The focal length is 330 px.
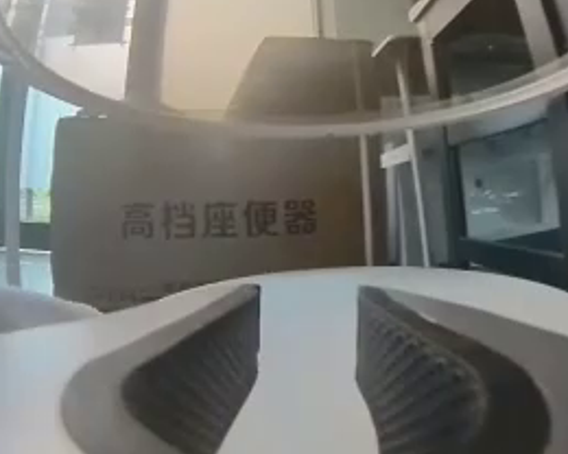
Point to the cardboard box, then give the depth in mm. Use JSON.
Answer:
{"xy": [215, 204], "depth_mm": 672}

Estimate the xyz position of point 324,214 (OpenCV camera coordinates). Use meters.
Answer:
(0.084, -0.024, 0.700)

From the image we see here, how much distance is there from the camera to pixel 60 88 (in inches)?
11.44

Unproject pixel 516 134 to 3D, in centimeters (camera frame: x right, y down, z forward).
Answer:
(39.2, -13.6, 46.8)

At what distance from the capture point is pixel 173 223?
666mm

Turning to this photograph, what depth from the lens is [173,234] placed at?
2.191 ft

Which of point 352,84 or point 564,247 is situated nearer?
point 564,247

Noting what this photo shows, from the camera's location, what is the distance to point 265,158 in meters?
0.676

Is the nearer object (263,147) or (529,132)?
(529,132)

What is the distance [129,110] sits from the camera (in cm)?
41.3

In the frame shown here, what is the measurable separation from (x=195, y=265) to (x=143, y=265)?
0.347ft

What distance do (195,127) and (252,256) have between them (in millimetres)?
289

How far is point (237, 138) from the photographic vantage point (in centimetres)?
66.6

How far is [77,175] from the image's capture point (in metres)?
0.632

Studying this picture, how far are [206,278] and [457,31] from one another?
2.456 feet

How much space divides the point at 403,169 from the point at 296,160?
456 millimetres

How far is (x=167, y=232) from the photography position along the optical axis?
2.185 feet

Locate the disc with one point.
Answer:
(475, 300)

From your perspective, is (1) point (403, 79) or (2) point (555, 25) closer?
(2) point (555, 25)
